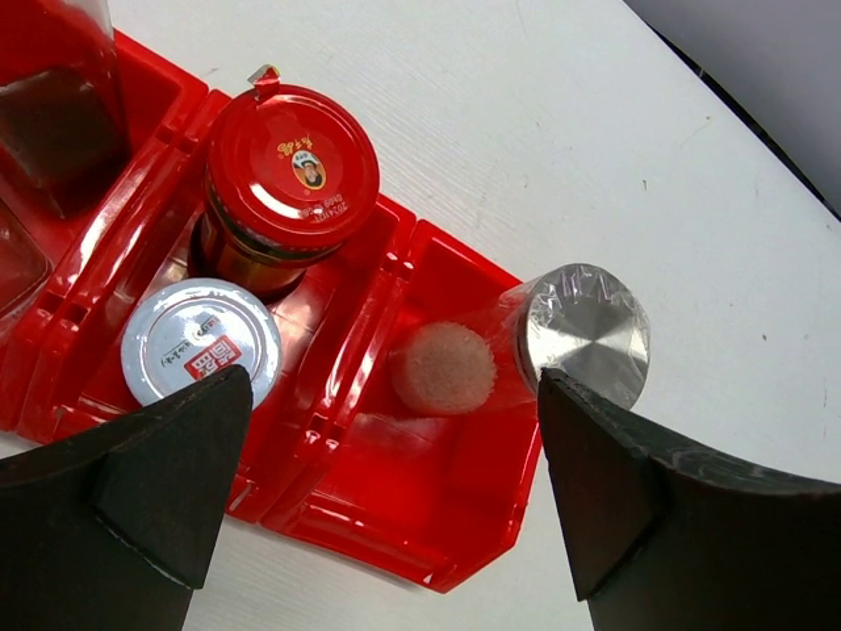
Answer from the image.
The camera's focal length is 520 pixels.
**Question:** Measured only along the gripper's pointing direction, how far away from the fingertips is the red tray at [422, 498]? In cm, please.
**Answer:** About 4.1 cm along the axis.

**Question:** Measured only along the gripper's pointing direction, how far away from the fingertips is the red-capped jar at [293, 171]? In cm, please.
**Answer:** About 8.3 cm along the axis.

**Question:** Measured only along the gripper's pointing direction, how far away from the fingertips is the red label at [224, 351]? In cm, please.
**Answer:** About 4.1 cm along the axis.

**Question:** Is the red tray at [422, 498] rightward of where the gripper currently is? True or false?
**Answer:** True.

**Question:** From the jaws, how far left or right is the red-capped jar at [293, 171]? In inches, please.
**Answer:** Just about 1.5 in to the left.

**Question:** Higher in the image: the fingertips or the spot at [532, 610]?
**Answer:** In the image, the fingertips appear higher than the spot at [532, 610].

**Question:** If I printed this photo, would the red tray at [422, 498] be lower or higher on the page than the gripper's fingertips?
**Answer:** In the photo, the red tray at [422, 498] appears lower than the gripper's fingertips.

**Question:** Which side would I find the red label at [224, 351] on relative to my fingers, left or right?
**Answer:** Left, as far as I can tell.

